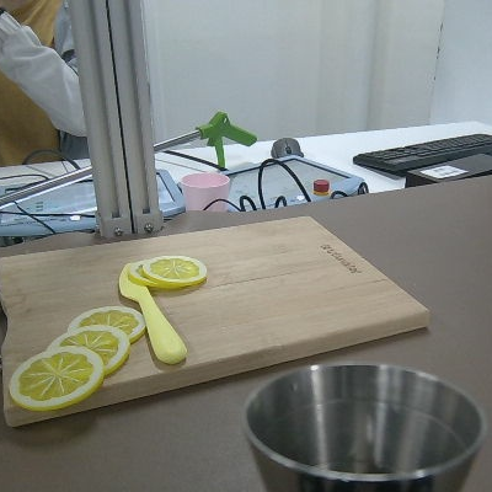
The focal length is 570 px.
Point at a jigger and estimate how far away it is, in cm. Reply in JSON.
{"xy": [365, 449], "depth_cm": 13.5}
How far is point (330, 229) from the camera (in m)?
0.68
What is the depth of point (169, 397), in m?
0.40
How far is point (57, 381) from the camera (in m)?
0.37
